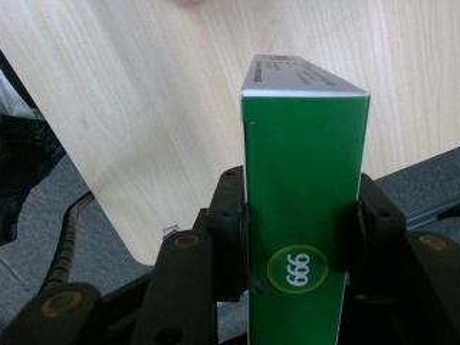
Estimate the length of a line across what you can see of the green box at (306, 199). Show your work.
True span ≈ 2.9 cm
Edge pixels: (246, 199), (355, 199)
Apparent span = 355 - 246 = 109 px
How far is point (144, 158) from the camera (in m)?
0.352
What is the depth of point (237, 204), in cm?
8.2
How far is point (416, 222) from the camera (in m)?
1.283
